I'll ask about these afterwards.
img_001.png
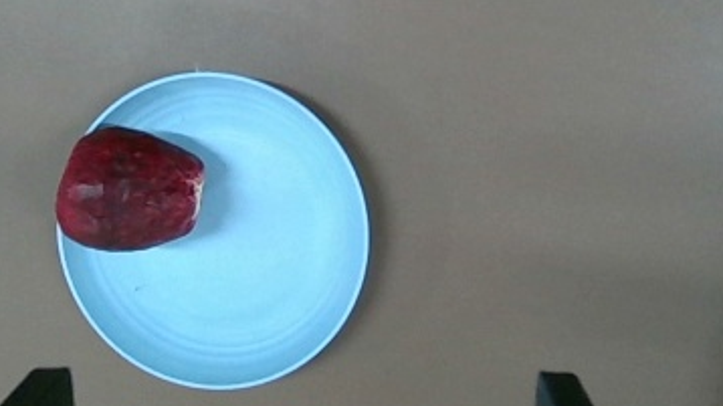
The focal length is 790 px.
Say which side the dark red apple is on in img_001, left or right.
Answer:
left
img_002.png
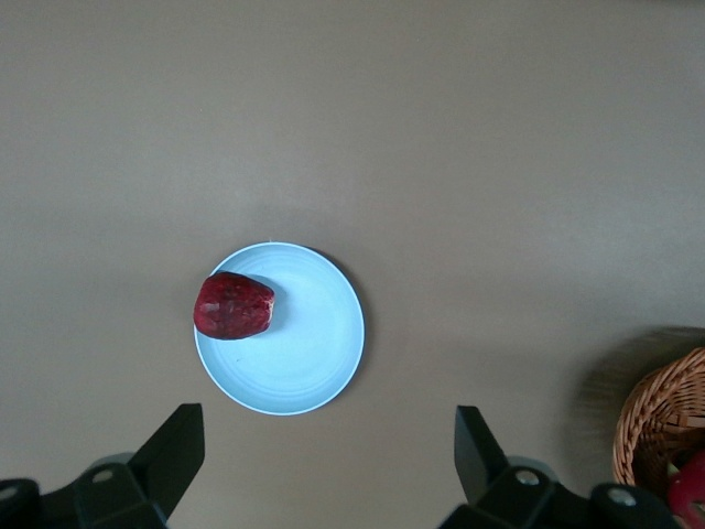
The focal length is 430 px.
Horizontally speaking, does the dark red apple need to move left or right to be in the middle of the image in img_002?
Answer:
right
